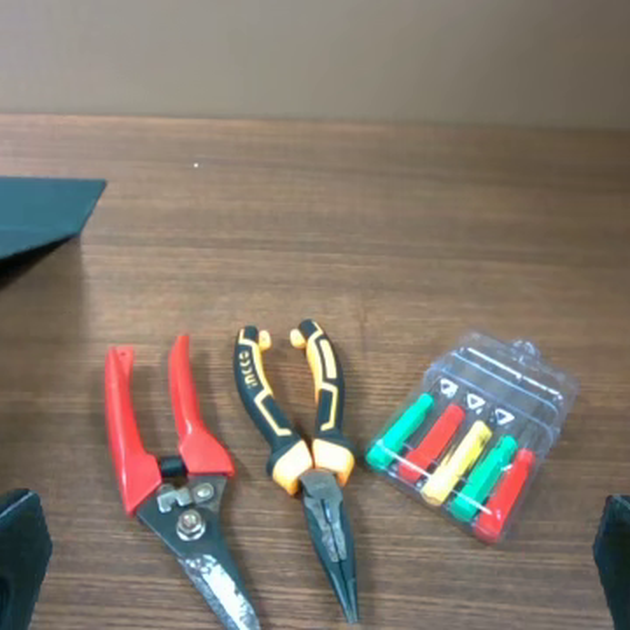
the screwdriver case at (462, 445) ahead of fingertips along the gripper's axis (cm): 15
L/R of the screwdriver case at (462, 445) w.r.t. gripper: right
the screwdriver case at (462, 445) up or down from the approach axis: down
